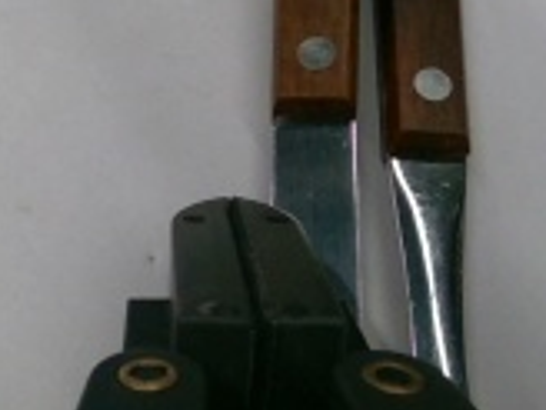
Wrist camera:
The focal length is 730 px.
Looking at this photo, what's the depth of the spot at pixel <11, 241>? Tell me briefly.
About 11.1 centimeters from the camera.

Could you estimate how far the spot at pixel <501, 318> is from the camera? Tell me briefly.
Around 11.7 centimeters.

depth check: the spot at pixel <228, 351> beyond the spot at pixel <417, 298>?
no

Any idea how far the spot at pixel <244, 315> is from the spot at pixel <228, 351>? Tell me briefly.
Around 0.4 centimeters.

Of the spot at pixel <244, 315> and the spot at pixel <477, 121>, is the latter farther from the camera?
yes

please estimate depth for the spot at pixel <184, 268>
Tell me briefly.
Roughly 8.2 centimeters from the viewpoint.

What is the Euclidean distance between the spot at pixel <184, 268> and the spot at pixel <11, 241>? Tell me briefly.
4.3 centimeters or so.

